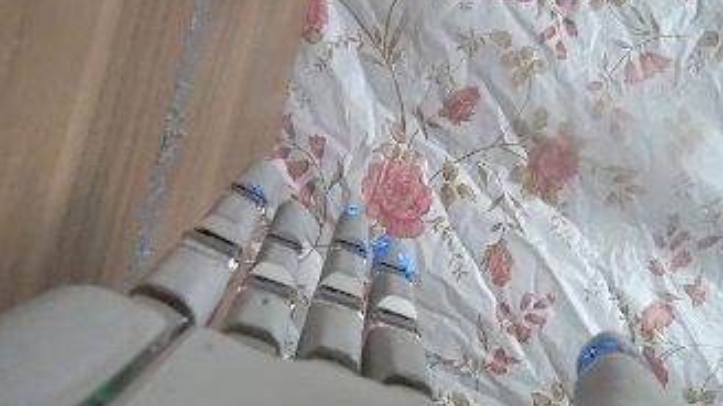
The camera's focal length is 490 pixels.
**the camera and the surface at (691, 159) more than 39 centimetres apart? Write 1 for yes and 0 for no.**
1

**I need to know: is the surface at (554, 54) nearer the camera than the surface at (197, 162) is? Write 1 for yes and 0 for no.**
0

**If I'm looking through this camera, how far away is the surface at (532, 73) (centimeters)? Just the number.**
53.5

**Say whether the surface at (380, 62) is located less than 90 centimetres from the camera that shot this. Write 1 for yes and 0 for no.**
1

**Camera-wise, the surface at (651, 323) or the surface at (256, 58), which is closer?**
surface at (256, 58)

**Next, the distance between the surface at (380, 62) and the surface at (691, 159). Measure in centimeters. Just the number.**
35.2

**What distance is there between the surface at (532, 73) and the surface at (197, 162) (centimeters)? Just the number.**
37.5

